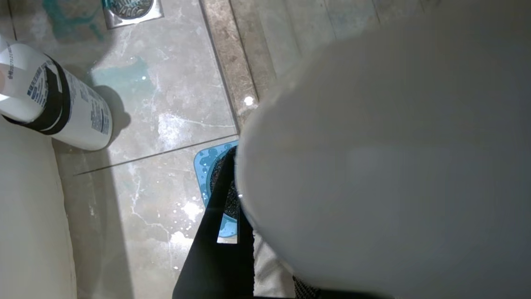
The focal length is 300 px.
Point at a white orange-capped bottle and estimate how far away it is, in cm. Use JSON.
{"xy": [50, 98], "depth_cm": 33.8}
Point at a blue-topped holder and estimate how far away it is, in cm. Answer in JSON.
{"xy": [203, 165], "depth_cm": 33.3}
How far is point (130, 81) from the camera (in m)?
0.523
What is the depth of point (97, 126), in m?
0.451
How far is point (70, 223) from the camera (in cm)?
49.4
